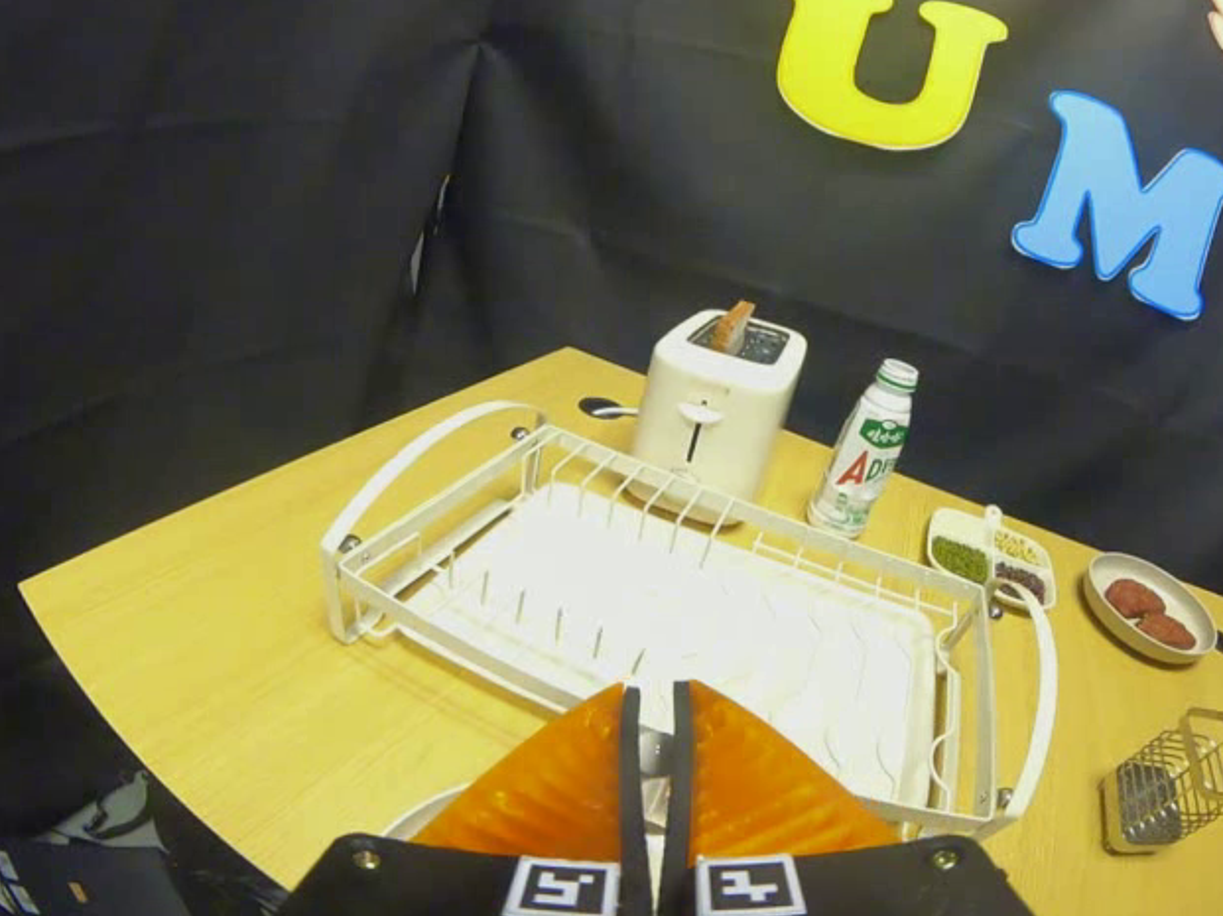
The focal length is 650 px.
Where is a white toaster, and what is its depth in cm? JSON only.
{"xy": [719, 402], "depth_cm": 50.9}
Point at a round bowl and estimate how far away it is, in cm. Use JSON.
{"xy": [1149, 609], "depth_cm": 56.0}
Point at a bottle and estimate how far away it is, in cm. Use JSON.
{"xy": [865, 448], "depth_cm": 55.0}
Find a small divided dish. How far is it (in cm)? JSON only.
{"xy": [999, 550], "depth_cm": 62.9}
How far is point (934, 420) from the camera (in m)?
0.887
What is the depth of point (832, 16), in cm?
70.7
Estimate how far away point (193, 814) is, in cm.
19.3
